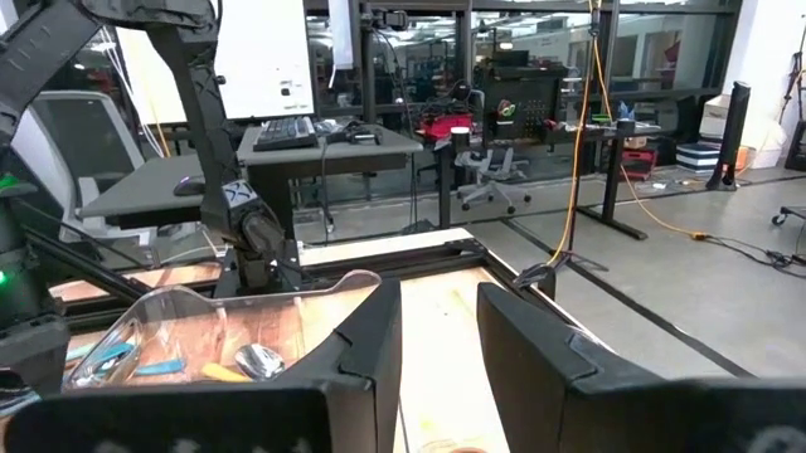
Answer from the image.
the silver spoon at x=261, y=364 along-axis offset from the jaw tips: 279 mm
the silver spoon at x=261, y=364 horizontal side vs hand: Left
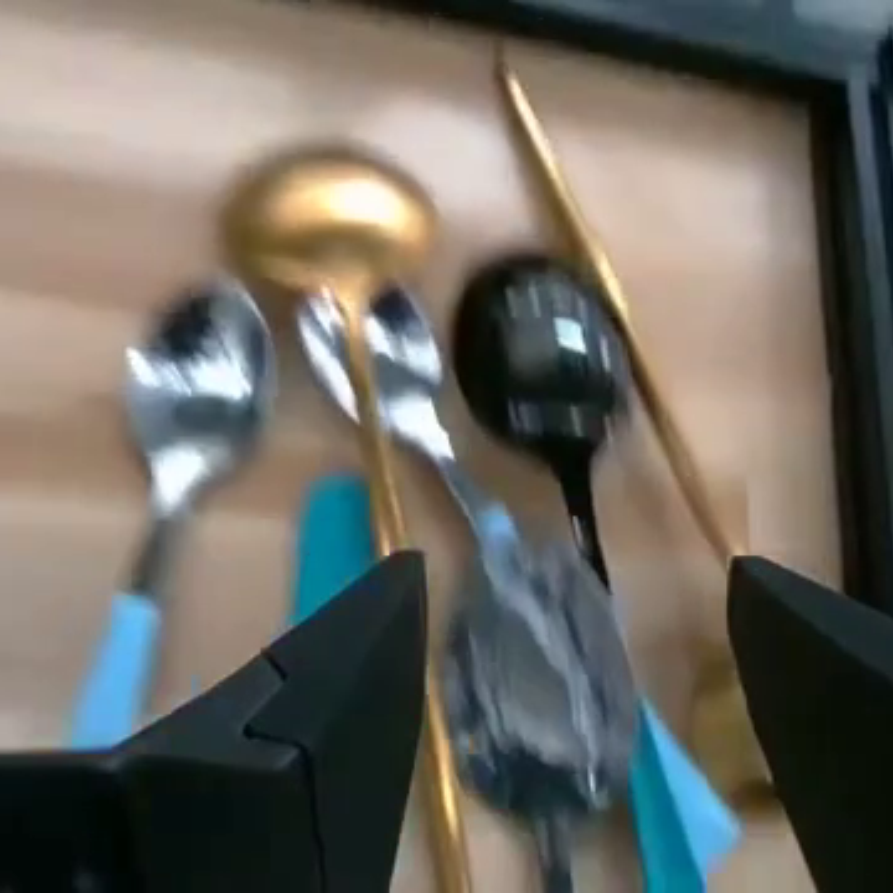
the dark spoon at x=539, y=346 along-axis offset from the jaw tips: 91 mm
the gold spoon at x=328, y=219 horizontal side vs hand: Left
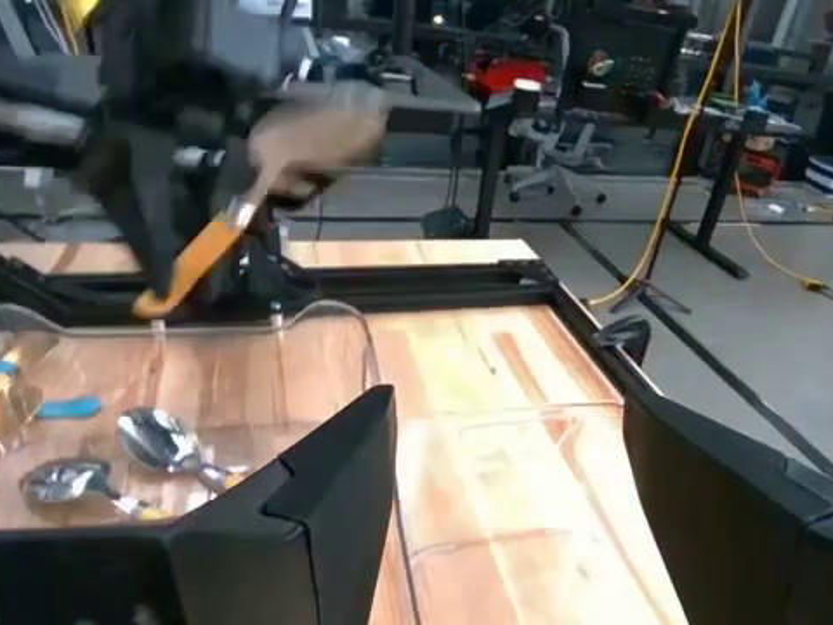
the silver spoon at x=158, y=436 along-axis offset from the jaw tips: 244 mm
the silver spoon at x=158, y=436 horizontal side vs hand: Left
